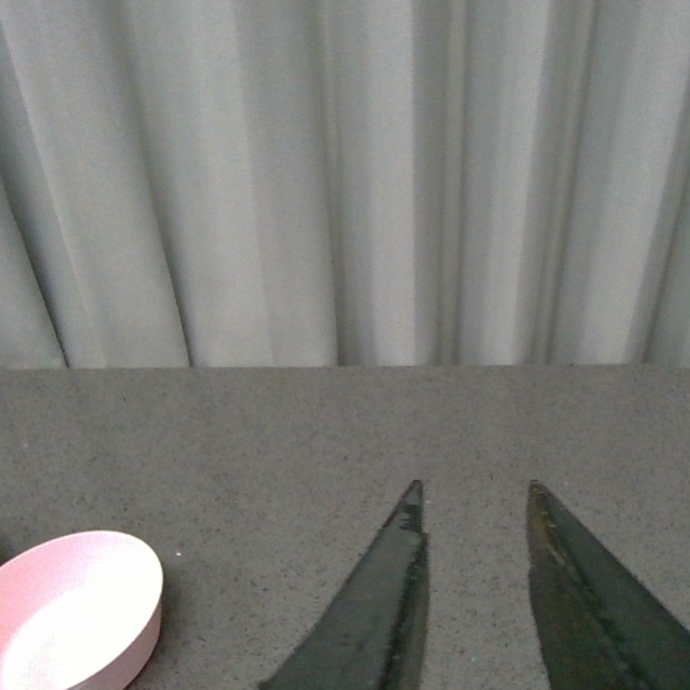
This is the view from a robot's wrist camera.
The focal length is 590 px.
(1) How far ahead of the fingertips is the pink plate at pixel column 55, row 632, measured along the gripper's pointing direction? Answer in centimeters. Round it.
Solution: ~17 cm
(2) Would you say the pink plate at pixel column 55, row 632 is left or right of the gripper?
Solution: left
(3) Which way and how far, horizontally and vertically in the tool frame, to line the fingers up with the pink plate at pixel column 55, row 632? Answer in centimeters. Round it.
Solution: 25 cm to the left; 28 cm down
